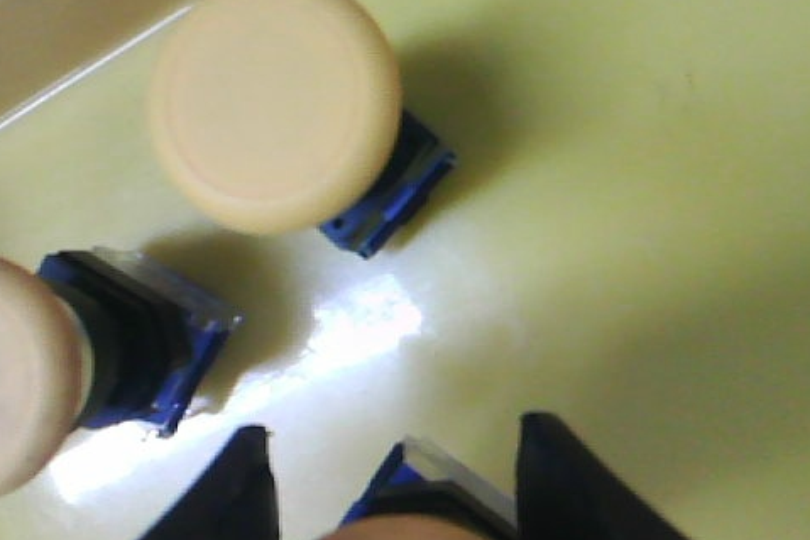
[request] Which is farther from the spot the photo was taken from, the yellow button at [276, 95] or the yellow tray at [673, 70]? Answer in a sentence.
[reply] I think the yellow tray.
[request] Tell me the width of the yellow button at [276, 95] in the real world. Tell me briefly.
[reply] Probably around 3.9 cm.
